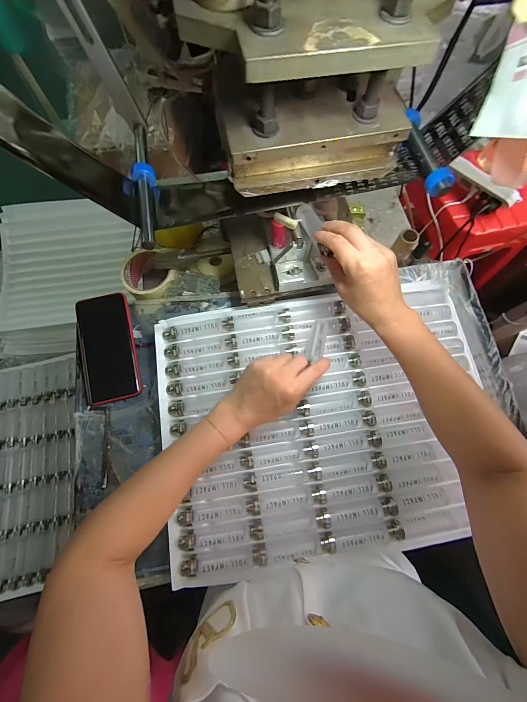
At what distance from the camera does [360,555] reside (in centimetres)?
33.3

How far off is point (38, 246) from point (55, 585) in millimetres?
905

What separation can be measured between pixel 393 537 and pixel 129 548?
303mm

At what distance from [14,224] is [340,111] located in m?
0.929

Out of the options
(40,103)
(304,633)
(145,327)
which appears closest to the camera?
(304,633)

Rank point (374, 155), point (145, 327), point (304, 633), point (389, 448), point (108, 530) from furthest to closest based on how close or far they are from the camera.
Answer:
point (145, 327) > point (389, 448) > point (374, 155) > point (108, 530) > point (304, 633)

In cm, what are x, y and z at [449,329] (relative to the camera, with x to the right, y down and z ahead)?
(27.5, -3.2, 41.3)

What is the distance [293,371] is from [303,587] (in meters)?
0.205

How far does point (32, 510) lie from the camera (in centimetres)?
57.7

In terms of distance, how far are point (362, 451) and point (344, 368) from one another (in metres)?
0.113

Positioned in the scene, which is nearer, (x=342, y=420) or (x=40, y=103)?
(x=342, y=420)

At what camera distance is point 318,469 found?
358mm

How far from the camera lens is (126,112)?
0.333m

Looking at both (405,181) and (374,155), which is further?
(405,181)

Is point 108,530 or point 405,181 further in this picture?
point 405,181

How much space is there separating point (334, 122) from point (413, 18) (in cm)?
7.7

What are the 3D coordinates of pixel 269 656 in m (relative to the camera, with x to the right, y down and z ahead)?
(0.004, 0.224, 0.205)

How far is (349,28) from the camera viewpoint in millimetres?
195

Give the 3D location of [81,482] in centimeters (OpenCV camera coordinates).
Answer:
(-25.0, 18.1, 38.4)

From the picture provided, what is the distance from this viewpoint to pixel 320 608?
23.8 cm

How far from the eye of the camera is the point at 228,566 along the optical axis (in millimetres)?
329

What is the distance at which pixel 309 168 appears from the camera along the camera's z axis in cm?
28.8

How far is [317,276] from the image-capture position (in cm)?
39.2
